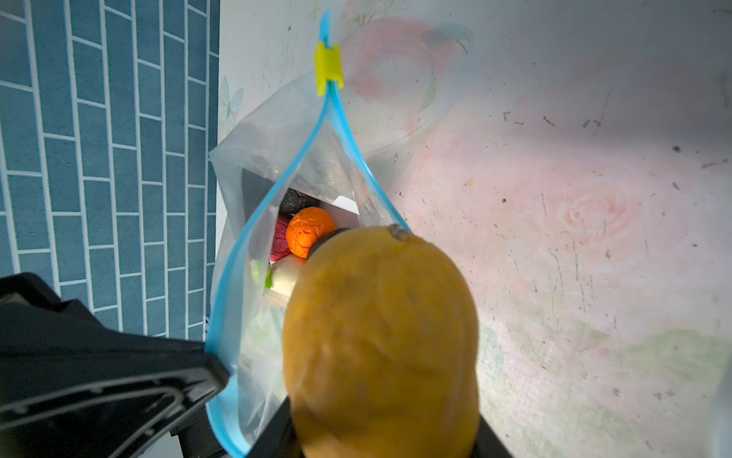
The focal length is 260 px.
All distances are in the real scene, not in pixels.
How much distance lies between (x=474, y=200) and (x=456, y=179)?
0.081 feet

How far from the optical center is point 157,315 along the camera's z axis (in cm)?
61.2

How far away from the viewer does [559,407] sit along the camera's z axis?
19.6cm

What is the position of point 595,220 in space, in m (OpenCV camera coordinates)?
(0.152, -0.013, 0.176)

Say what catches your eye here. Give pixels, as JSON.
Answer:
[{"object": "yellow-orange toy food", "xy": [380, 340]}]

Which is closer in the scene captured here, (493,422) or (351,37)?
(493,422)

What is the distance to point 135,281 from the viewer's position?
568mm

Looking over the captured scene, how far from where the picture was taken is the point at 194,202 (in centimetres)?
61.9

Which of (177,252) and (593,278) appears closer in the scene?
(593,278)

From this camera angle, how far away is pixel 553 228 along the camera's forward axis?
0.629 feet

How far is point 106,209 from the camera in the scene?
508 mm

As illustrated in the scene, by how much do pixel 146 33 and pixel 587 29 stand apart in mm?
706

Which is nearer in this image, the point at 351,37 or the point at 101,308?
the point at 351,37

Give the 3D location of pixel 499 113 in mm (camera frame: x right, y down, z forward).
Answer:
(103, -96, 210)

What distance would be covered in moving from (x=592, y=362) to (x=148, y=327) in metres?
0.81

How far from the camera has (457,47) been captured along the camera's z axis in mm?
227

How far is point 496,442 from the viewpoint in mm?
64
